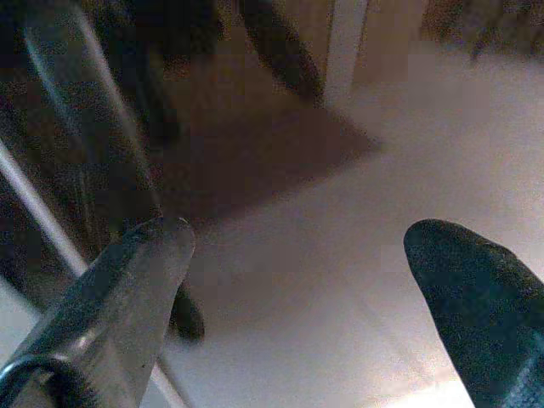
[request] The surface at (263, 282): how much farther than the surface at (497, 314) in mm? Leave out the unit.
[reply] 790
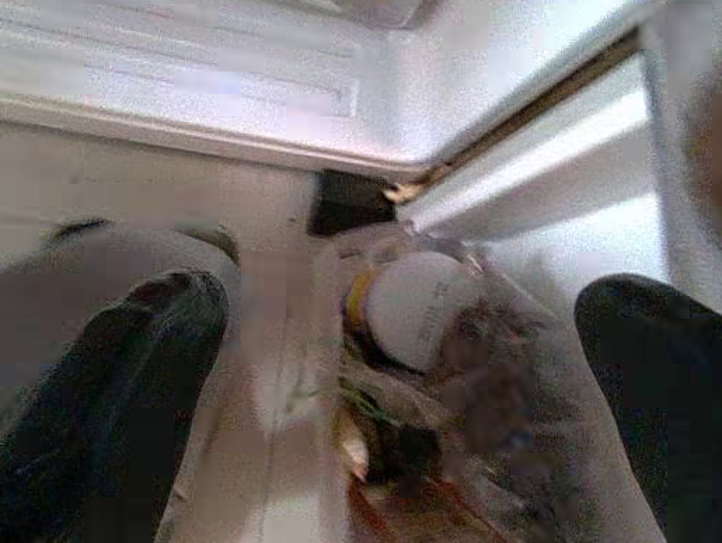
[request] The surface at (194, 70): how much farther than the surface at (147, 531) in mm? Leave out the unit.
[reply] 393
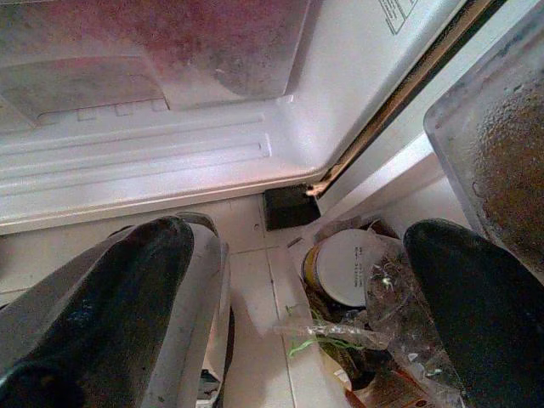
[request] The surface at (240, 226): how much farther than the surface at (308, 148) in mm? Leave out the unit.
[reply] 123
